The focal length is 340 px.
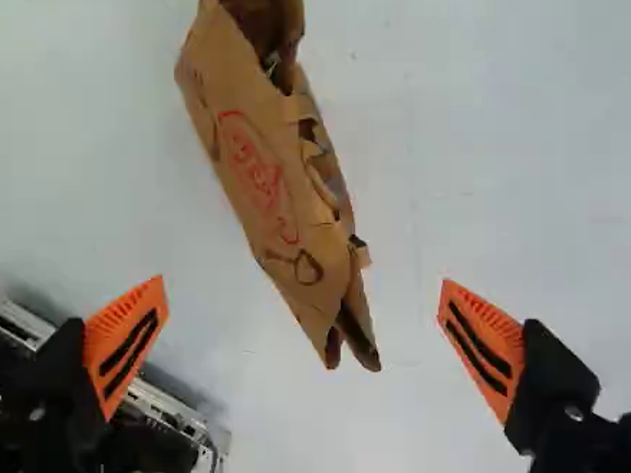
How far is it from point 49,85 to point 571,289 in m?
1.017

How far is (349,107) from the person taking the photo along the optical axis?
55.2 centimetres

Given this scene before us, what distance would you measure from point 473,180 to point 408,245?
0.530 feet

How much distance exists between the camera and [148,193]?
0.577 metres

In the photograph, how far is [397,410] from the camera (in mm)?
804

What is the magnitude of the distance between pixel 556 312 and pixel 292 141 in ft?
2.403

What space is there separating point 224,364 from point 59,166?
18.99 inches

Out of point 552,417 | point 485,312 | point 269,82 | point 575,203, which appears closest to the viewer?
point 552,417

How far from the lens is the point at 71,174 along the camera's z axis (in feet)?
1.814

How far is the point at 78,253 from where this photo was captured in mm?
606

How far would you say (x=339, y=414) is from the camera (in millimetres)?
796

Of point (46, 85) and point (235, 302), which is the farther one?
point (235, 302)

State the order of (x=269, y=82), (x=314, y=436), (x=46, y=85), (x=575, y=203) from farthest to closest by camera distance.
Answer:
1. (x=314, y=436)
2. (x=575, y=203)
3. (x=46, y=85)
4. (x=269, y=82)

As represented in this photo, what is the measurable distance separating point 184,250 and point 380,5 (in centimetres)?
52.0

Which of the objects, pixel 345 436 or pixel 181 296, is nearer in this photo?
pixel 181 296

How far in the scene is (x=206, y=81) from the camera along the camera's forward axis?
1.133 ft

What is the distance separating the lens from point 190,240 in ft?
2.018

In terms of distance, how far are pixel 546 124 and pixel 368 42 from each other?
0.339 meters

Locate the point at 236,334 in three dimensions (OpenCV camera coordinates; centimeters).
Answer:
(-16.0, 19.4, 69.7)

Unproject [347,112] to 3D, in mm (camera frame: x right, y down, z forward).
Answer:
(51, -204, 555)

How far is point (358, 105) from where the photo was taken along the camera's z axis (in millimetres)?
552

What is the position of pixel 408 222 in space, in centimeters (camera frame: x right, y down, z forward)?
(17.0, -2.8, 63.6)

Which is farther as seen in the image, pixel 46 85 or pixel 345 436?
pixel 345 436
